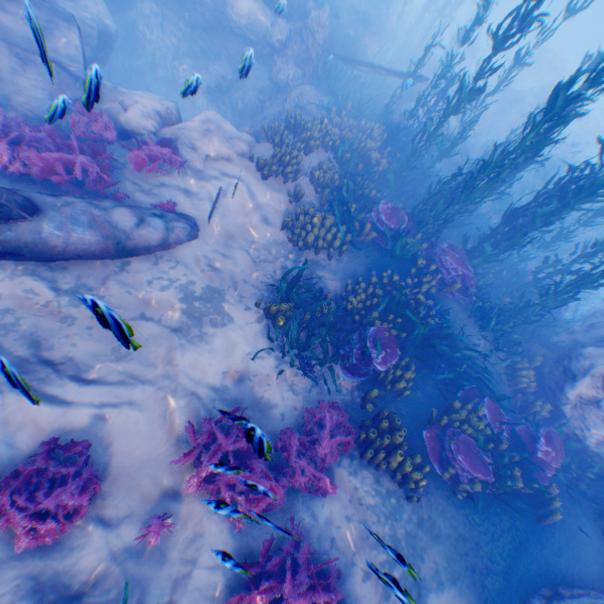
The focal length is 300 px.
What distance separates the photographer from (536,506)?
6.48 m

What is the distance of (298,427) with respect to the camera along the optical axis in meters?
6.20

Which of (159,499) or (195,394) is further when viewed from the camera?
(195,394)

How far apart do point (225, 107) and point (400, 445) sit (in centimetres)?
1821

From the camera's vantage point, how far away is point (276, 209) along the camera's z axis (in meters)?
8.78

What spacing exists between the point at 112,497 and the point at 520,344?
409 inches

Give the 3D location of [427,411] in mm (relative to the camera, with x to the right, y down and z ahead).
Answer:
(3031, 2645, 7266)

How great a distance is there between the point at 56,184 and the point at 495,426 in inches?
431

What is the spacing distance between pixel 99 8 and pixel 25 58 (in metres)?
7.71

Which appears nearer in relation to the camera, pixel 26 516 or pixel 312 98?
pixel 26 516

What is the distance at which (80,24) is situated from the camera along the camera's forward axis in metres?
10.1

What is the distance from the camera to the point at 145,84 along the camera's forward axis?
15211 mm

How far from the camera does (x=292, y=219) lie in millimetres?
8453

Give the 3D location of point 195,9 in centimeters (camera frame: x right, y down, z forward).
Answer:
(-497, -1366, 1412)

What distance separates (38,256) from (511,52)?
67.2 meters

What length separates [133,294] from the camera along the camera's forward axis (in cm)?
605

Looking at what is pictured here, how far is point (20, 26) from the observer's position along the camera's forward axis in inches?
278

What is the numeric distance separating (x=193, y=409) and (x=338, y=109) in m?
12.8

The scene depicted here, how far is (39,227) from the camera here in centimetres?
520

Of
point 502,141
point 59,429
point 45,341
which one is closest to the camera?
point 59,429

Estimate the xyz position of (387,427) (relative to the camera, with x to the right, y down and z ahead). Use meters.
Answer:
(1.72, 2.52, 6.08)

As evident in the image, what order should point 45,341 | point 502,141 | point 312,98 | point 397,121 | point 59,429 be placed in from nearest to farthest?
point 59,429 → point 45,341 → point 312,98 → point 397,121 → point 502,141

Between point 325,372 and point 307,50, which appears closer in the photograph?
point 325,372
